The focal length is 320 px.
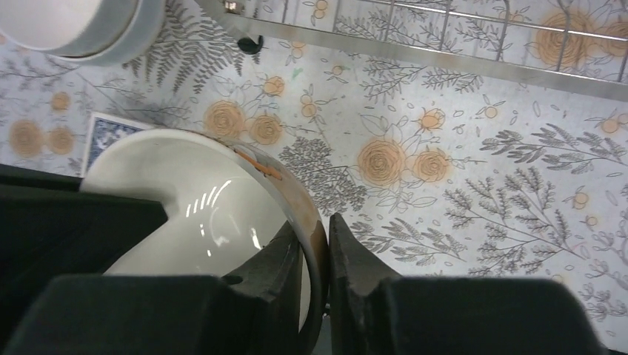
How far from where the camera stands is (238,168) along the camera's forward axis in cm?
15.5

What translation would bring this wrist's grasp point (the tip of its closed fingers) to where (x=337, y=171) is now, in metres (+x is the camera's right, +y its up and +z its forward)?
(0.019, 0.027, 0.131)

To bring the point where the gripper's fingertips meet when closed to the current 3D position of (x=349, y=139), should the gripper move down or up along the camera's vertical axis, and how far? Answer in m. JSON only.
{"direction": "up", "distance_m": 0.055}

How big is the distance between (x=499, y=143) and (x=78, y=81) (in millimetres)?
394

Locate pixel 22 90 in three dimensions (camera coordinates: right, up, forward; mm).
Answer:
(-299, 92, 322)

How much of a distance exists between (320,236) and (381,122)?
0.179 m

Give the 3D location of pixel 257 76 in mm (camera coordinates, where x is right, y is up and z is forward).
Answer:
(-53, 94, 286)

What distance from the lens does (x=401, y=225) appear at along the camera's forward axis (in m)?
0.275

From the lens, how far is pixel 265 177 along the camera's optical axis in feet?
0.353

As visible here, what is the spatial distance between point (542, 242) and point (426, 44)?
0.621 feet

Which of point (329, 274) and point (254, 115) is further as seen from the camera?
point (254, 115)

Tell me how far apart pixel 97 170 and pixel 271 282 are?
0.317 ft

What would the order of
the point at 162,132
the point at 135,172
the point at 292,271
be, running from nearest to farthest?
the point at 292,271 < the point at 162,132 < the point at 135,172

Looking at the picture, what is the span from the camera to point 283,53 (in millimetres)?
282

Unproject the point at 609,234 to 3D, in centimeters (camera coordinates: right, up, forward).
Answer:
(23.3, -4.2, 25.2)

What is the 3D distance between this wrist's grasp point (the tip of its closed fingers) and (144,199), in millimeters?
81

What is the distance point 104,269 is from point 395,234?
21.1cm

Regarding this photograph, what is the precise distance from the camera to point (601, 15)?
0.246 meters

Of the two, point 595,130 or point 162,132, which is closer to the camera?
point 162,132

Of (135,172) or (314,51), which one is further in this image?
(314,51)

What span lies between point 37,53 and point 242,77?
21.7 cm

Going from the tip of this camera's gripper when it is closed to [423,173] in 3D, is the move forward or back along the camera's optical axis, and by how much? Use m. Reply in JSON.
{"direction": "forward", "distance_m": 0.121}

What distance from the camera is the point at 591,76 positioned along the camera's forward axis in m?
0.249

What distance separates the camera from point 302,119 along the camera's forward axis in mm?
283

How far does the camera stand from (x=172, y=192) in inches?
6.17

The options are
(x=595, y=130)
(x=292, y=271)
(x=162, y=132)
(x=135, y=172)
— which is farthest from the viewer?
(x=595, y=130)

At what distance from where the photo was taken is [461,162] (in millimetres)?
266
